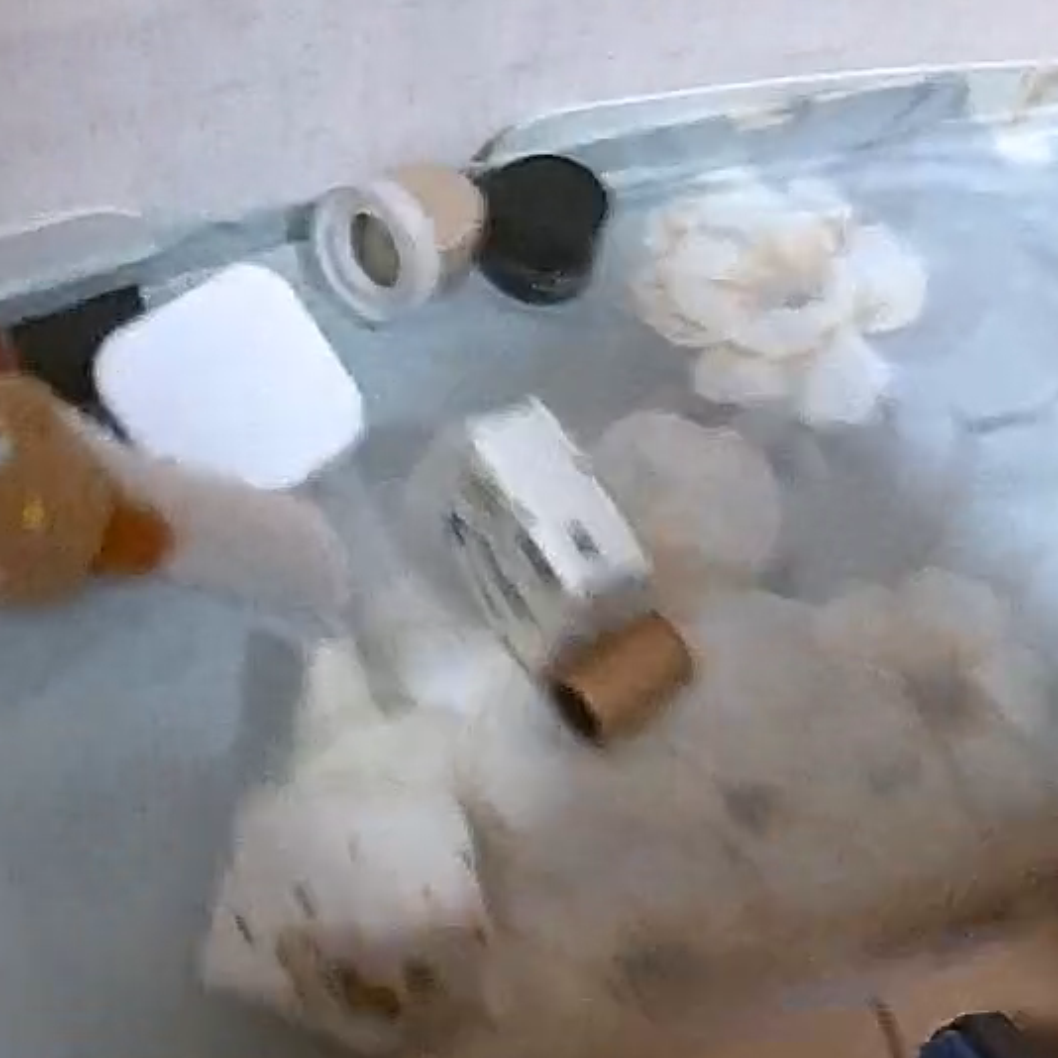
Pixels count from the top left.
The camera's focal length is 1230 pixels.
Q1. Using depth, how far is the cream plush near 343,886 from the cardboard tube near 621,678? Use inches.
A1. 3.1 inches

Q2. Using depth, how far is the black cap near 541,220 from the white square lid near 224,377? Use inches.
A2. 3.6 inches

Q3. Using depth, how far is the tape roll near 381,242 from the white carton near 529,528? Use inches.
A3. 3.3 inches

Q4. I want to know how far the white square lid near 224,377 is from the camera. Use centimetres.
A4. 30.9 centimetres

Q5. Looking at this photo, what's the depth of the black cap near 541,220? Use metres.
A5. 0.290 metres

